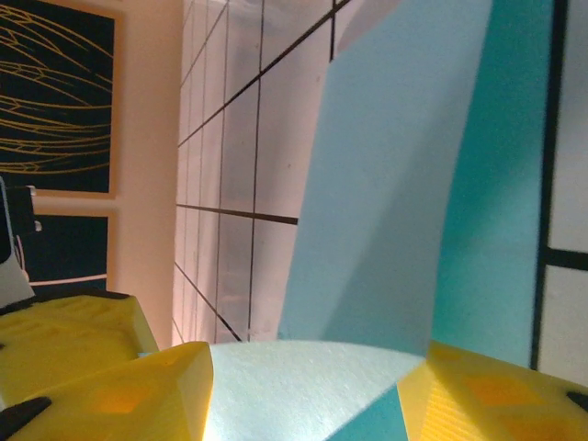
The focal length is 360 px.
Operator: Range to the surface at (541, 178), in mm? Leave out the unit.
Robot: 83
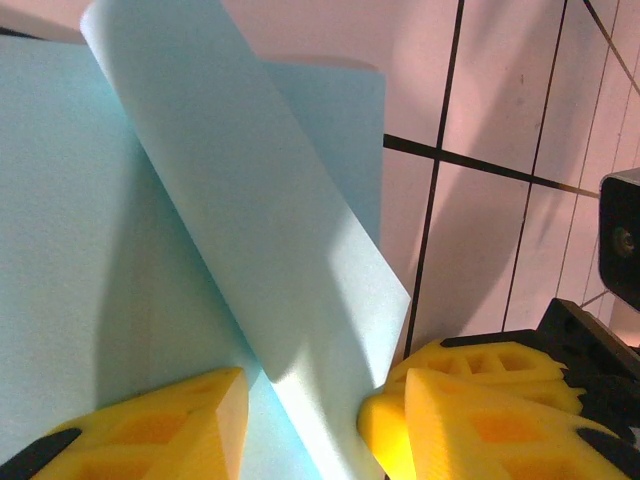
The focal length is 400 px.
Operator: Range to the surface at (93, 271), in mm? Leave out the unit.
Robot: 68
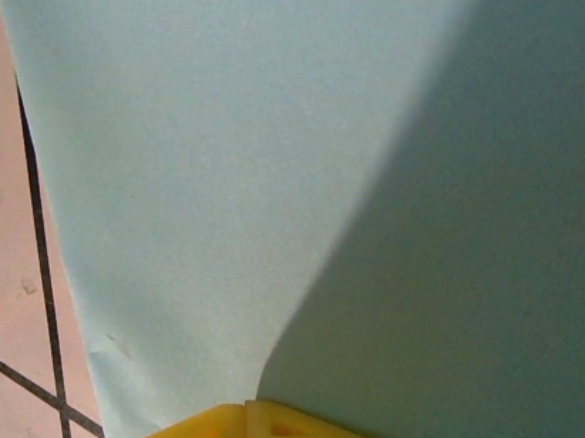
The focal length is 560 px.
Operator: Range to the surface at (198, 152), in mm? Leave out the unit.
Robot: 85
